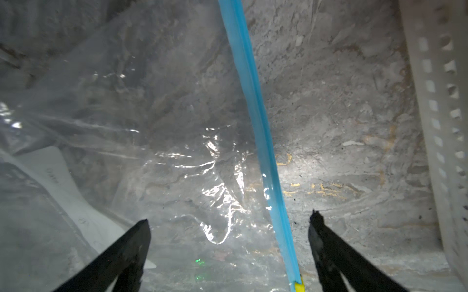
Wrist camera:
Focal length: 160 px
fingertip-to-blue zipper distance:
60 millimetres.
